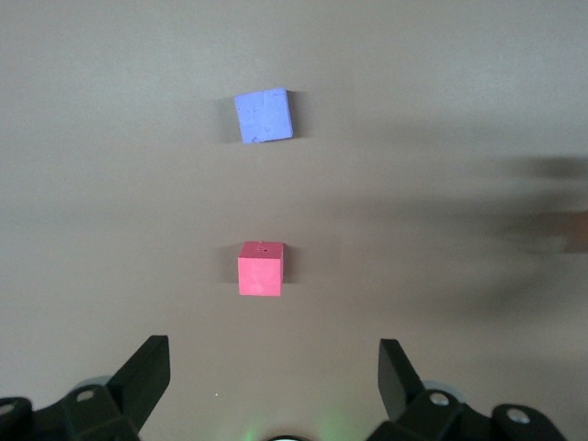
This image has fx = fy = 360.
> Can you see whether the pinkish-red block at <261, 270> or the purple-blue block at <266, 116> is farther from the camera?
The pinkish-red block.
> How far off is the spot at pixel <209, 37> from whoever took this picture (millimeters)?
Approx. 459 mm.
> Which one is deeper in the image, the spot at pixel <195, 108> or the spot at pixel <14, 351>?
The spot at pixel <14, 351>.
> whether the spot at pixel <113, 323> is farther from the viewer than the spot at pixel <62, 39>
Yes.
> Is the spot at pixel <119, 91> further back in the scene than the spot at pixel <501, 356>?
No.
